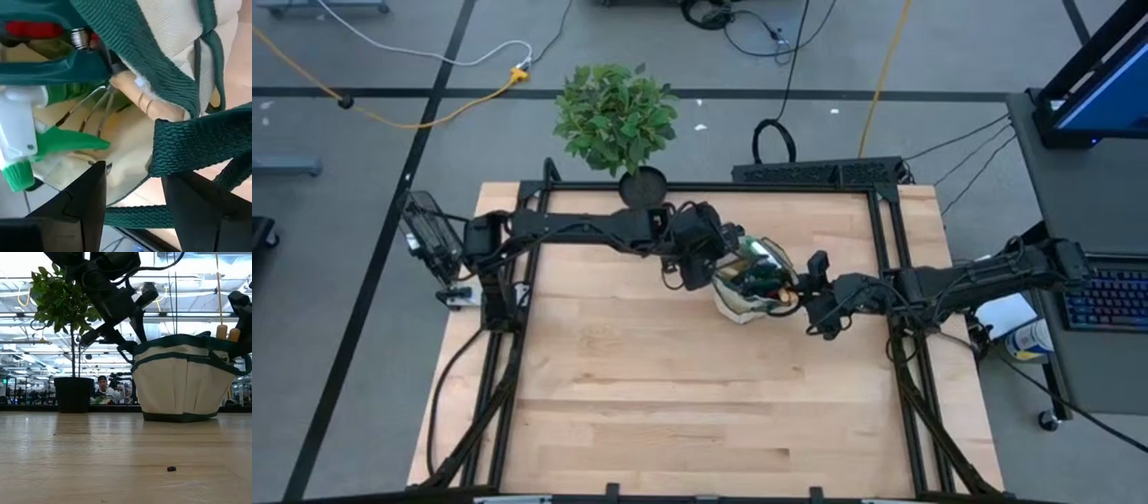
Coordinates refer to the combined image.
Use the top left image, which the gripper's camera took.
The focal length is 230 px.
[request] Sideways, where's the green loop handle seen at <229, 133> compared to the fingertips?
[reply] right: 3.2 centimetres
